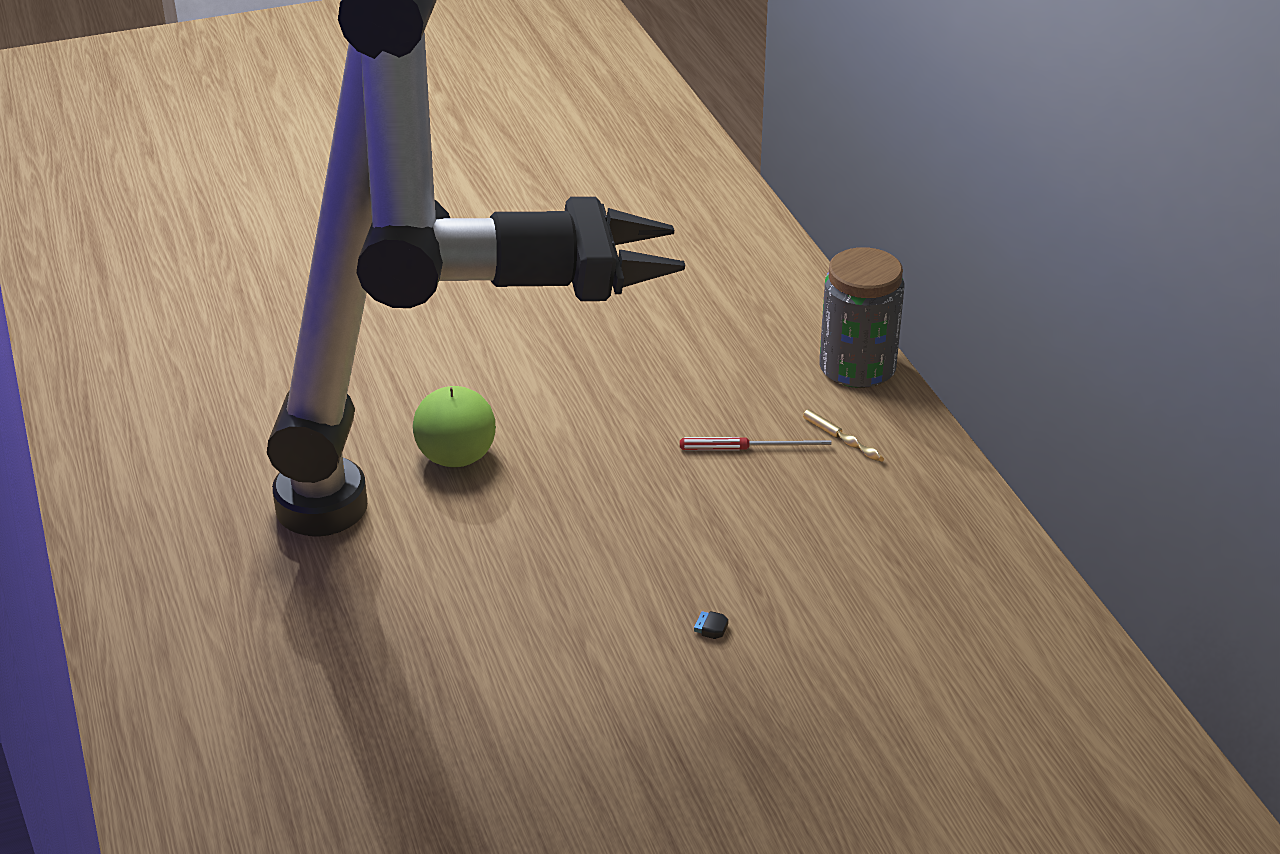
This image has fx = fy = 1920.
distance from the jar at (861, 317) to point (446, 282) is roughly 1.6 ft
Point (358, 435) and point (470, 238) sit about 1.4 ft from each other.
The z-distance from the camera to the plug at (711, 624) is 5.5 ft.
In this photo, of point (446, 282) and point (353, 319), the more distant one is point (446, 282).
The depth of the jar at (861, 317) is 6.3 ft.
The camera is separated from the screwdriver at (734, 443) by 6.2 ft.
